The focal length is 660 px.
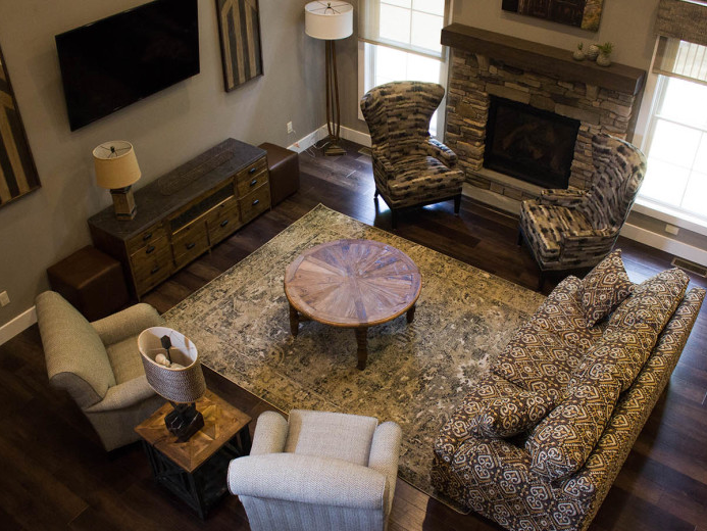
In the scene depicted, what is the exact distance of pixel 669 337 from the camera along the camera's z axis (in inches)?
156

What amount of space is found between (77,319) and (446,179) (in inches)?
135

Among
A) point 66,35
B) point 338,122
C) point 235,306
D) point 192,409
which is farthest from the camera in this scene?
point 338,122

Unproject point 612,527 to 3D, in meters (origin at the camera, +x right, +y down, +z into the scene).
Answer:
(1.49, 1.51, 3.82)

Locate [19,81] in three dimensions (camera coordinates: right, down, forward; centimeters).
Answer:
(-222, -123, 443)

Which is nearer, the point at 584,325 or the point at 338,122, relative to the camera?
the point at 584,325

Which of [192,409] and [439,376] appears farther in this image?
[439,376]

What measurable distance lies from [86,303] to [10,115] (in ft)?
4.66

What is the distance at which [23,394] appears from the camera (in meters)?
4.62

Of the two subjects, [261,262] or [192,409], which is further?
[261,262]

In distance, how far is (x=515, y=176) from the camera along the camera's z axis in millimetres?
6489

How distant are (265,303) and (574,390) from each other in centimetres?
262

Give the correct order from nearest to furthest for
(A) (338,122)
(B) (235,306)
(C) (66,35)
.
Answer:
(C) (66,35), (B) (235,306), (A) (338,122)

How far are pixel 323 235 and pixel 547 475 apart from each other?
3.34 m

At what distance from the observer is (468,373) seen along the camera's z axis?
476cm

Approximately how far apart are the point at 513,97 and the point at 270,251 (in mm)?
2623

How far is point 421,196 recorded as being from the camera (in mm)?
6101

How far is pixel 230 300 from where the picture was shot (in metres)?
5.39

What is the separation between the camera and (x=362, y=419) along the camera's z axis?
3.82 meters

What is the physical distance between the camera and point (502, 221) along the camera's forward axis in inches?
252

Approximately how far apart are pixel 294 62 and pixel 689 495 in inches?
203

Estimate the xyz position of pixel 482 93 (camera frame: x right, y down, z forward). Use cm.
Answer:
(121, -161, 623)

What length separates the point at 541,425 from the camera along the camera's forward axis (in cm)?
345
